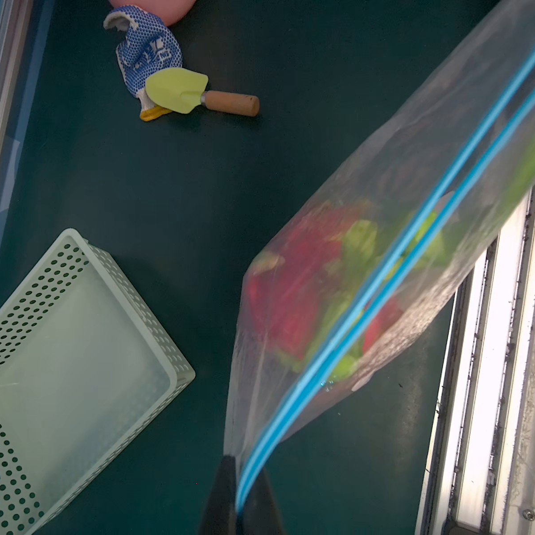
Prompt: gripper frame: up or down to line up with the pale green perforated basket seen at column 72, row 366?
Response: In the end effector's frame, the vertical direction toward the pale green perforated basket seen at column 72, row 366 is down.

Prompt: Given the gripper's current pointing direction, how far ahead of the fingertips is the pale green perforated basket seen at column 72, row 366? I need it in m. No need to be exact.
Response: About 0.30 metres.

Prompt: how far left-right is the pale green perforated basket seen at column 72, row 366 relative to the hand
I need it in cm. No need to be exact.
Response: For the pale green perforated basket seen at column 72, row 366: 25 centimetres to the left.

